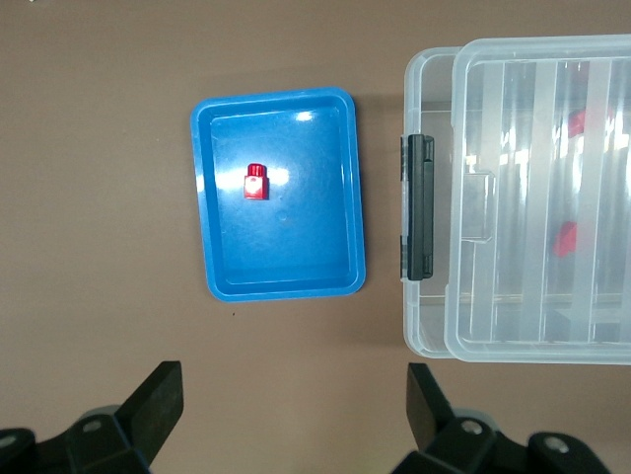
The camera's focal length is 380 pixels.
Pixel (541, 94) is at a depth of 46.3 cm.
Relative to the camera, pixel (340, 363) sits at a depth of 66.7 cm.
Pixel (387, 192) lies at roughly 63.3 cm from the camera.
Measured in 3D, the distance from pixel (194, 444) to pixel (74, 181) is 51.5 cm.
